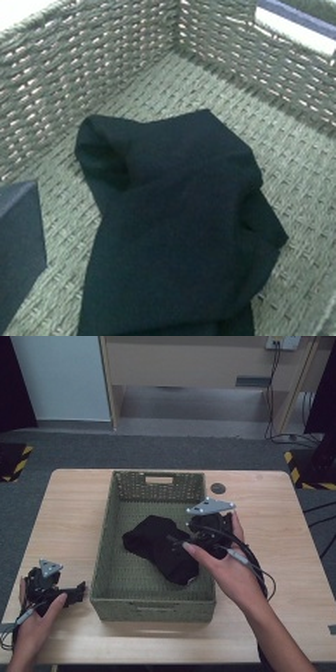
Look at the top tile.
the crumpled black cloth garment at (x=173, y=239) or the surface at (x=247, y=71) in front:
The crumpled black cloth garment at (x=173, y=239).
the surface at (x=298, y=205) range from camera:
31.0 cm.
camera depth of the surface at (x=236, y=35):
36.3 cm.
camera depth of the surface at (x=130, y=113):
36.5 cm.
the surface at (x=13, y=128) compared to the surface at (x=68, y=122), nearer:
The surface at (x=13, y=128).
